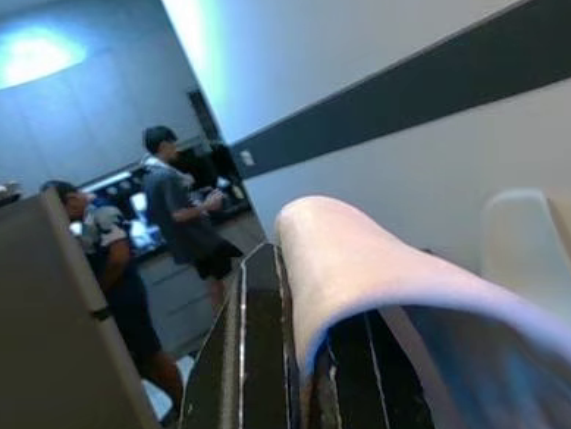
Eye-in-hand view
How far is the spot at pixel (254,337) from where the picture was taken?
78 mm
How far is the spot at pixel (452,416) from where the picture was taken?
89 mm
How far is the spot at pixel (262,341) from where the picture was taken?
78 mm
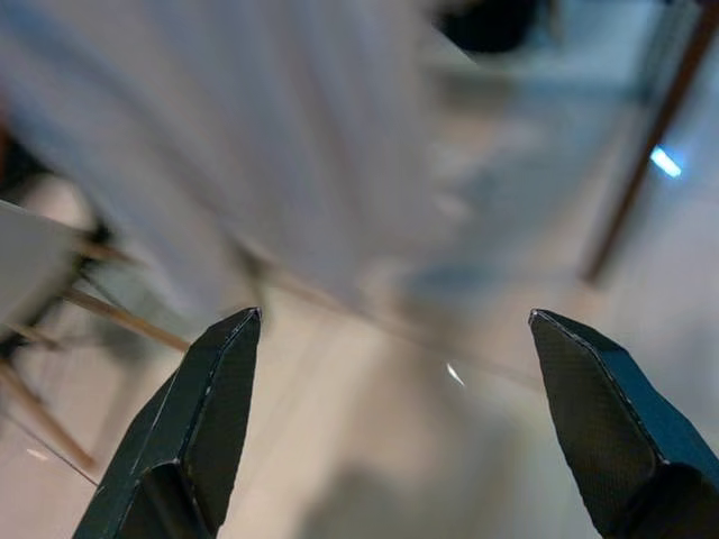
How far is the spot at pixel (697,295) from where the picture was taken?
800 mm
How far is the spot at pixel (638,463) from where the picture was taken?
70 mm
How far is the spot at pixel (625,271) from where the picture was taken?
835 mm
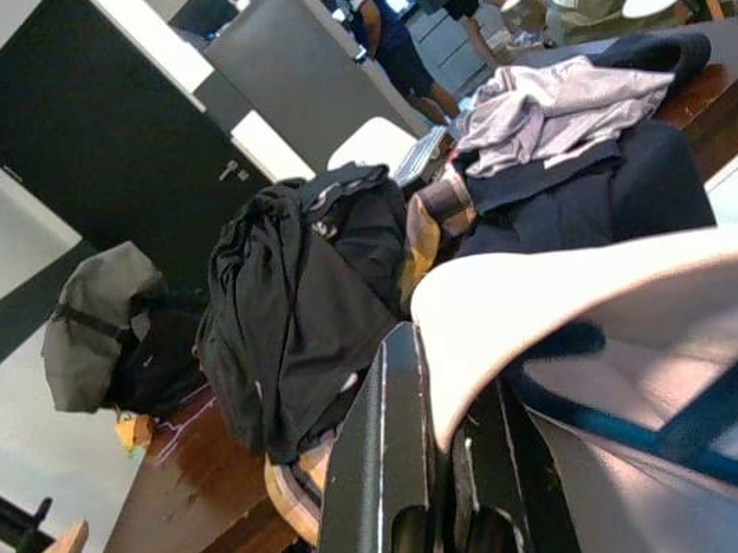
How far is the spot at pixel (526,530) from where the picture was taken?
61 mm
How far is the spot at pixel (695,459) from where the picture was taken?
87 mm
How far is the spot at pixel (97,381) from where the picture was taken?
1016 mm
